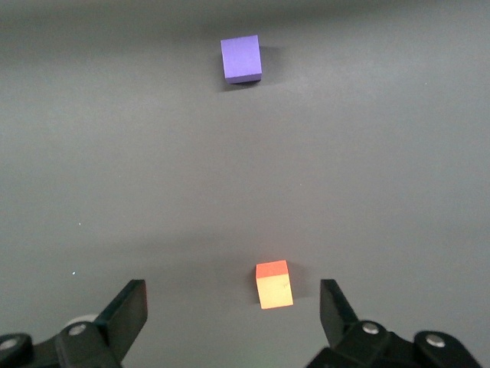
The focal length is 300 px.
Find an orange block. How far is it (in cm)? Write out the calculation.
Location: (275, 286)
Edge pixels: (269, 262), (277, 308)
Span in the image = sqrt((277 - 269)**2 + (308 - 262)**2) = 47 px
Real span ~ 8.5 cm
Distance from the camera = focal length * real span / span in the image = 300 * 8.5 / 47 = 54.3 cm
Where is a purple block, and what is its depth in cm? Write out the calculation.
Location: (241, 58)
Edge pixels: (223, 62), (260, 57)
Span in the image = sqrt((260 - 223)**2 + (62 - 57)**2) = 37 px
Real span ~ 6.1 cm
Distance from the camera = focal length * real span / span in the image = 300 * 6.1 / 37 = 49.5 cm
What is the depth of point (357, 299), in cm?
60.9
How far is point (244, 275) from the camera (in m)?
0.610
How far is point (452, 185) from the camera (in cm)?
56.1
